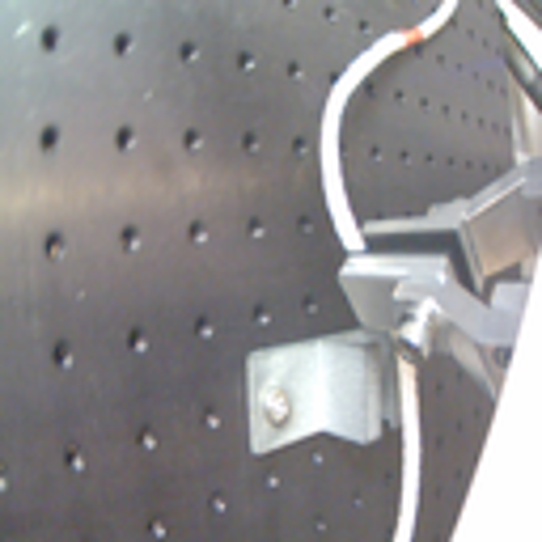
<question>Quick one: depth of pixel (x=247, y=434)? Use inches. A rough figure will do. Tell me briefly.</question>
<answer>Along the camera's viewing axis, pixel (x=247, y=434) is 7 in out.</answer>
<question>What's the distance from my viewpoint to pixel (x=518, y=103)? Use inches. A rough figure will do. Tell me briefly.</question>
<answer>Measured from the camera, pixel (x=518, y=103) is 26 in away.</answer>
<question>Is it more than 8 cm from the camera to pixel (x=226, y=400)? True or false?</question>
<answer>True</answer>
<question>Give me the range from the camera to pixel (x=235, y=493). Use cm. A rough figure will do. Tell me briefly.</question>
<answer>The depth of pixel (x=235, y=493) is 16 cm.</answer>
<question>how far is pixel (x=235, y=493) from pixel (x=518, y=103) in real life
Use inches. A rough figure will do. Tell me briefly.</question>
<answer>The distance separating pixel (x=518, y=103) and pixel (x=235, y=493) is roughly 28 in.</answer>
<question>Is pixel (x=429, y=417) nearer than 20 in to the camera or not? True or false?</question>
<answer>True</answer>
